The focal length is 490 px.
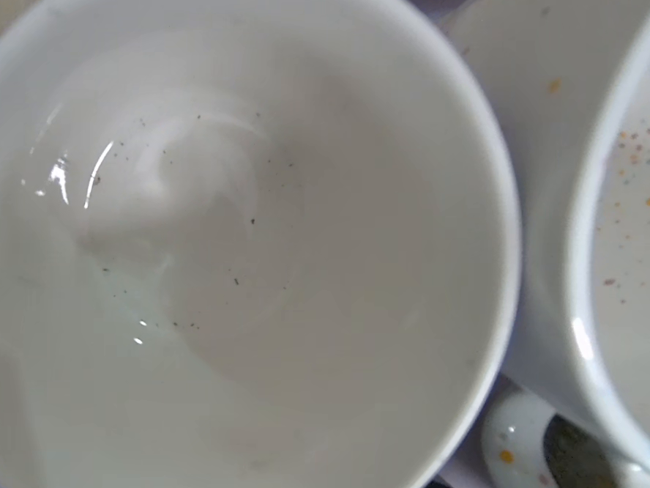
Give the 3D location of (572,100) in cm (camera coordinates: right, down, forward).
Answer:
(3.0, -1.7, 7.5)

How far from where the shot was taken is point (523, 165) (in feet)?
0.262

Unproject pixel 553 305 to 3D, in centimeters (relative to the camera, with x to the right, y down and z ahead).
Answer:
(3.0, 0.8, 7.6)

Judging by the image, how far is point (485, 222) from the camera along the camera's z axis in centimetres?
7.8

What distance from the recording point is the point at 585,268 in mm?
74

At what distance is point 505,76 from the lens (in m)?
0.089

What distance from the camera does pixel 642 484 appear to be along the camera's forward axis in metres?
0.101

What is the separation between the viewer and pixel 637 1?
7.3 cm

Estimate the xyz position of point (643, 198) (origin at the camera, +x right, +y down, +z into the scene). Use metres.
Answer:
(0.084, -0.010, 0.162)

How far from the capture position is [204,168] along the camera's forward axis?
129 millimetres

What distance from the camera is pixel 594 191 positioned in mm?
72

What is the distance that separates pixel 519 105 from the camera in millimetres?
84
